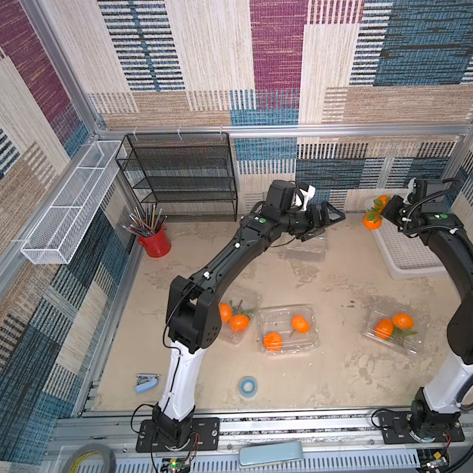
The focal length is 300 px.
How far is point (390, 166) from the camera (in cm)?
111.0
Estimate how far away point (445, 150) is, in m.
1.051
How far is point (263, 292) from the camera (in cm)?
100.9
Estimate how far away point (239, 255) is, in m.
0.616
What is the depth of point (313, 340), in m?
0.828
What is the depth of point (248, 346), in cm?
89.4
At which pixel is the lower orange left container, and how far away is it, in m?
(238, 323), 0.877 m
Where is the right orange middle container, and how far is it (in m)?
(298, 321), 0.888 m
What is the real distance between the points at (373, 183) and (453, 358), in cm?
75.8
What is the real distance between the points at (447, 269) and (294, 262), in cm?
56.0
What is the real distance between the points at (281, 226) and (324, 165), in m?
0.503
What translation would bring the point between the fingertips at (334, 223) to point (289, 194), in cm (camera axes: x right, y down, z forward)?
-13.0, -5.8, -13.1
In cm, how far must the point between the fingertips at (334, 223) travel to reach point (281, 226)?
20.3
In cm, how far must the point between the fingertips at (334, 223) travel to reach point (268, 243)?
24.2
